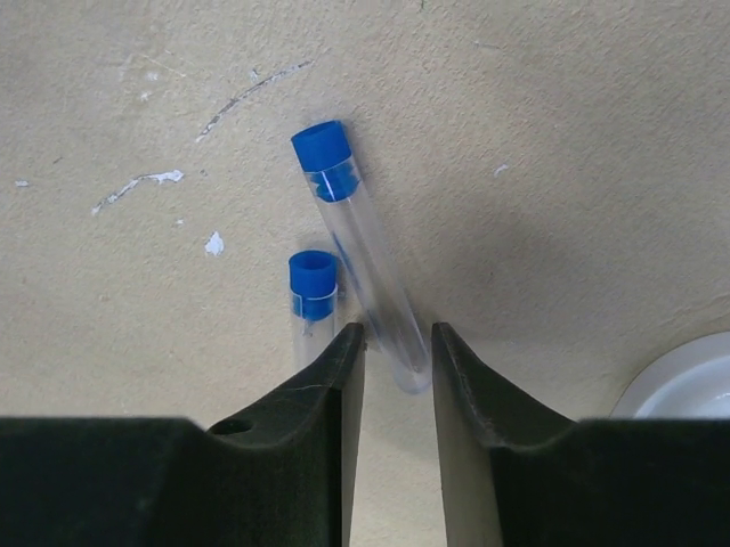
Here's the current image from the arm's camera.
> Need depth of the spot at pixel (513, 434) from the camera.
~67 millimeters
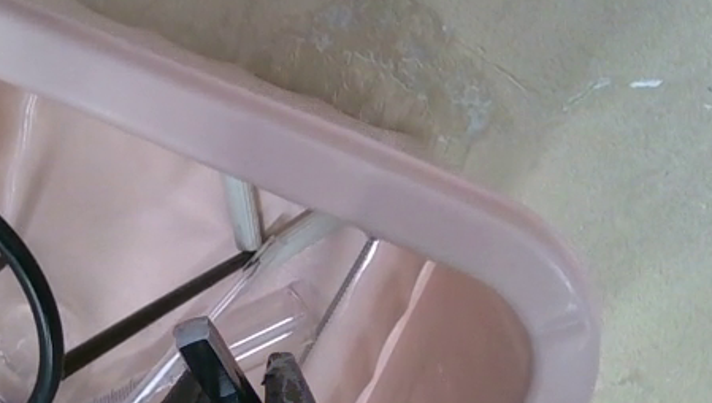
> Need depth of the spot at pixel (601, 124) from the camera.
~252 millimeters
